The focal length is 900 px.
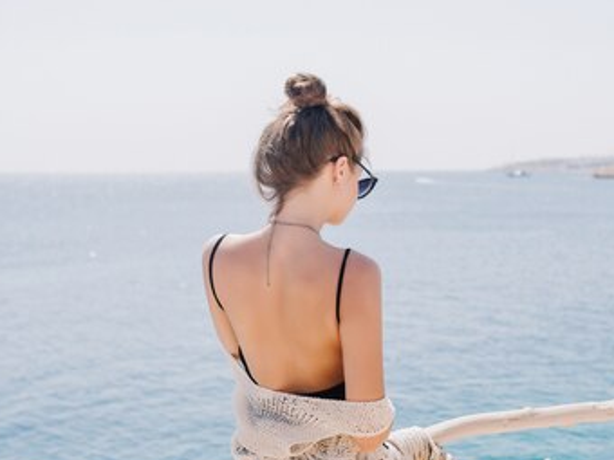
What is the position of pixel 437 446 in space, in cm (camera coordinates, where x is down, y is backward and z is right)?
(78, -319, 47)

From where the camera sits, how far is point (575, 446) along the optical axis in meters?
16.4

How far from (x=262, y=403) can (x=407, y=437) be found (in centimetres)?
108

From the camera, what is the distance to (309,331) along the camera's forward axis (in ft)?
6.84

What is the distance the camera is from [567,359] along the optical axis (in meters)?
24.7

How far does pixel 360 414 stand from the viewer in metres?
2.10

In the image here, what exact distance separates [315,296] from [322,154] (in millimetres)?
327

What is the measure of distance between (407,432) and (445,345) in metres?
24.4

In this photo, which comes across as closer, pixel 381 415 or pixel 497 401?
pixel 381 415

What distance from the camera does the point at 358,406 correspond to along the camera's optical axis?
2.09 meters

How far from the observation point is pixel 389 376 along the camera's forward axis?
2286 cm

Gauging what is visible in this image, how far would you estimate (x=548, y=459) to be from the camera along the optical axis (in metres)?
15.7

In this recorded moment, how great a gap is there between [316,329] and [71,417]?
1986 cm

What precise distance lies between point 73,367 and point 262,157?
82.8 feet

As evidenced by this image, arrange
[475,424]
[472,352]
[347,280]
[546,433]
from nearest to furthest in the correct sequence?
1. [347,280]
2. [475,424]
3. [546,433]
4. [472,352]

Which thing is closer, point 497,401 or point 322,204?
point 322,204

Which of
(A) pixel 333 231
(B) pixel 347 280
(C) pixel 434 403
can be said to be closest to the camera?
(B) pixel 347 280

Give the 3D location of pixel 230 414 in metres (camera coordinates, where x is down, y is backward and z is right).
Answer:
(4.15, -20.26, -1.72)

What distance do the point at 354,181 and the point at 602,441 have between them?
1612 centimetres

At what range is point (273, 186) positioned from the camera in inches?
84.9

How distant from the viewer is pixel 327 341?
2090mm

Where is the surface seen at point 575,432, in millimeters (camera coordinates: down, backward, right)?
(4001, -17227, 5300)
